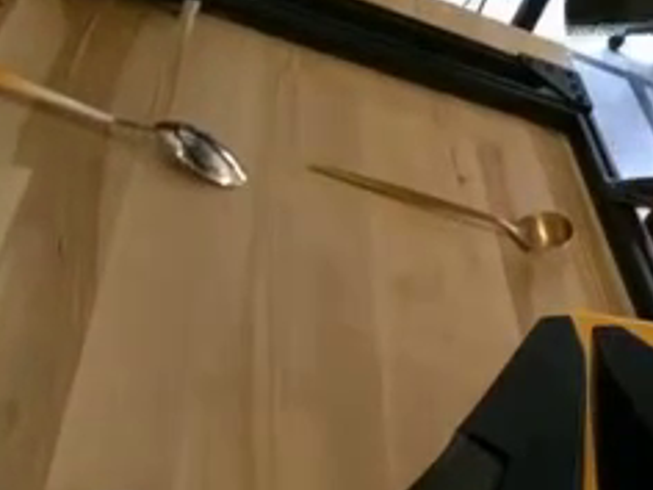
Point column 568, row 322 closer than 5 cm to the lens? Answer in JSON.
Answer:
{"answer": false}
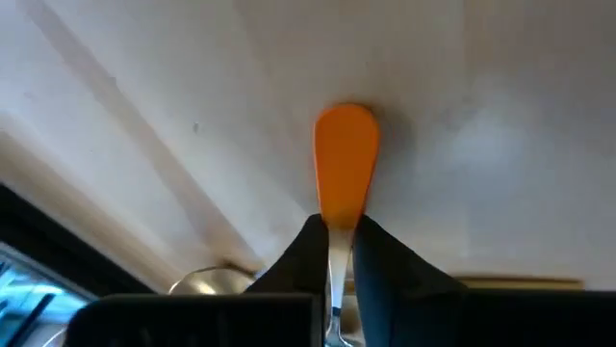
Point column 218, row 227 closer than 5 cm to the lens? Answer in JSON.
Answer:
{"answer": false}
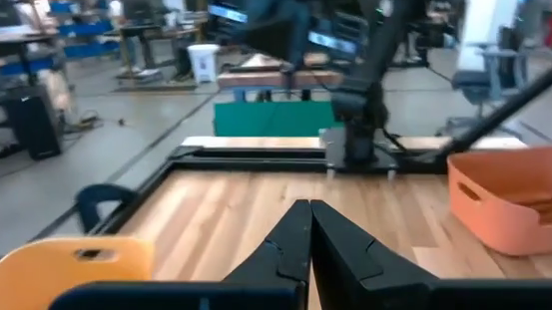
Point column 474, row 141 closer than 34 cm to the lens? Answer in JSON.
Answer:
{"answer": false}
